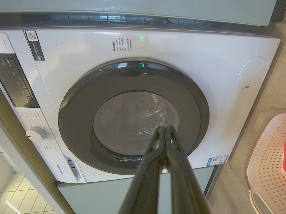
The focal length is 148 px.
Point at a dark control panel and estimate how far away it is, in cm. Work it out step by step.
Pixel: (14, 82)
Edges: (0, 53), (28, 107)
Span in pixels = sqrt((28 - 0)^2 + (107 - 53)^2) = 61 px
True span ≈ 15.9 cm
Depth = focal length * true span / span in pixels = 148 * 15.9 / 61 = 38.6 cm
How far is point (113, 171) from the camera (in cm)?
58.5
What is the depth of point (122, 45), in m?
0.385
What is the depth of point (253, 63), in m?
0.476
